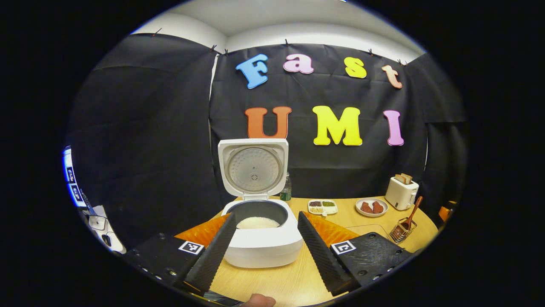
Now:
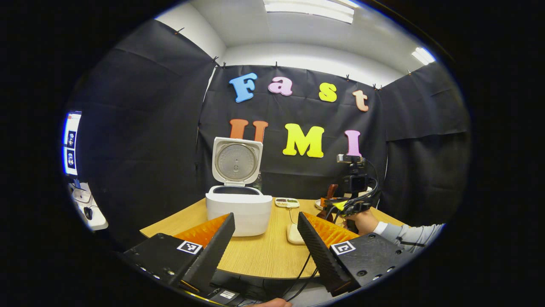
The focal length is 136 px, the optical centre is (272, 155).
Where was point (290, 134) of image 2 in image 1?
[320, 118]
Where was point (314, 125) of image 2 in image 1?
[348, 106]
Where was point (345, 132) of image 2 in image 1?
[384, 113]
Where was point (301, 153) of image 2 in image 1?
[336, 142]
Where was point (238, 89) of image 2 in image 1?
[248, 74]
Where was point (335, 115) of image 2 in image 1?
[369, 93]
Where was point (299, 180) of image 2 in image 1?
[335, 175]
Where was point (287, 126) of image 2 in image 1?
[315, 109]
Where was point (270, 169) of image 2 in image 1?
[301, 164]
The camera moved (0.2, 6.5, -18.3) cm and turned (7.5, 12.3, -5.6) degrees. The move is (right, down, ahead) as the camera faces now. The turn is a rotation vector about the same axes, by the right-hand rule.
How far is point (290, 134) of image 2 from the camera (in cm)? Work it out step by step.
Match in image 1: (320, 118)
Lens distortion: too large to triangulate
Depth ≈ 103.0 cm
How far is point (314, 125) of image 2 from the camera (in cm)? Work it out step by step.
Match in image 1: (348, 106)
Lens distortion: too large to triangulate
Depth ≈ 103.0 cm
